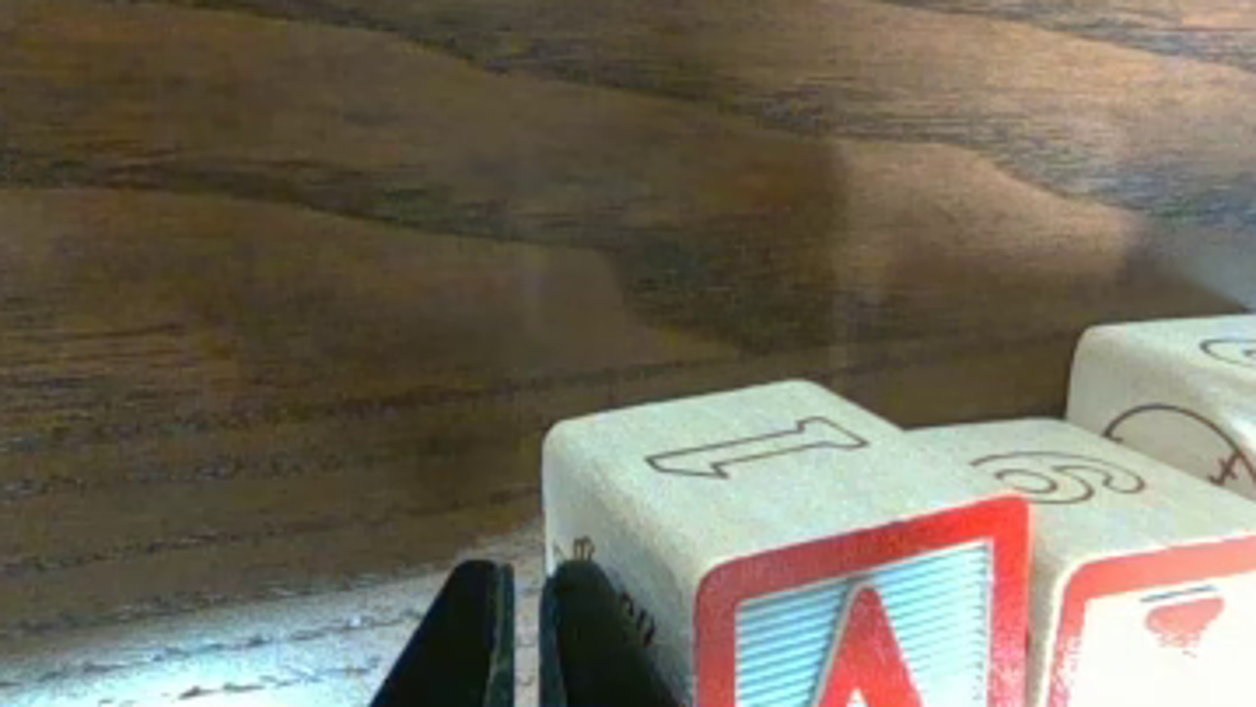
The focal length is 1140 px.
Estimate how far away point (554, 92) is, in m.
0.101
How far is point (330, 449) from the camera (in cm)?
9.9
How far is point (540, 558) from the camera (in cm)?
10.8
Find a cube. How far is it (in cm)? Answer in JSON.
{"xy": [809, 551], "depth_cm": 8.0}
